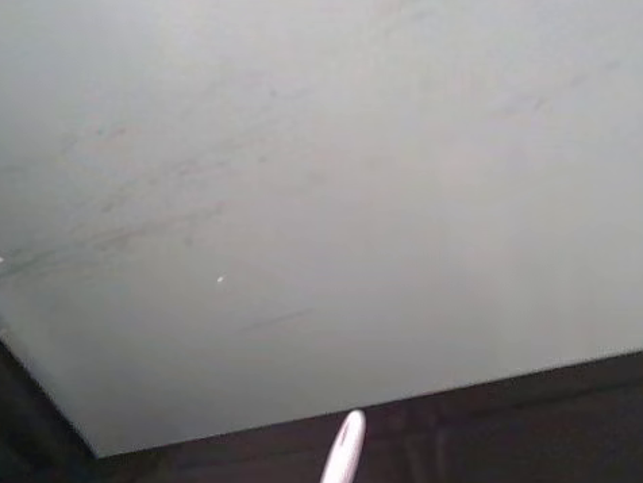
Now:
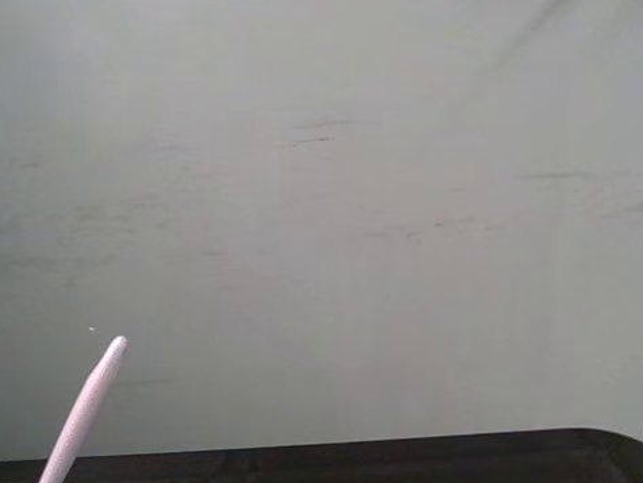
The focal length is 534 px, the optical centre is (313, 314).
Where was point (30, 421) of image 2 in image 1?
[187, 372]
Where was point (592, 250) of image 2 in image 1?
out of view
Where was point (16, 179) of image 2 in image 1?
[108, 150]
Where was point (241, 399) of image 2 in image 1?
[380, 316]
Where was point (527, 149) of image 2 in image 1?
out of view
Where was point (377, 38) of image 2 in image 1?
out of view
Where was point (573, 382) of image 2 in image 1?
out of view
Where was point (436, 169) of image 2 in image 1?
[568, 14]
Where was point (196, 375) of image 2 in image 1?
[331, 302]
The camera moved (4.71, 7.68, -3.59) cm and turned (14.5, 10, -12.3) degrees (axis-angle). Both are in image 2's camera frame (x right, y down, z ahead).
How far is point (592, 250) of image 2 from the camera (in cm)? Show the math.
Same point in image 1: out of view, so can't triangulate
Estimated depth ≈ 69.7 cm
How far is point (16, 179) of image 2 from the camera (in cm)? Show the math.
Same point in image 1: (108, 150)
Lens distortion: small
Corrected for the turn = (108, 150) rotated by (-14.5, -10, 12.3) degrees = (36, 232)
Parallax in y = 232 - 179 = 53 px
Pixels from centre = 232 - 314 = -82 px
Depth = (focal length · move down - pixels from centre · move ahead) / parallax = (534 · 7.68 - (-82) · (-3.59)) / 53 = (4101.12 - 294.38) / 53 = 3806.74 / 53 = 71.8 cm
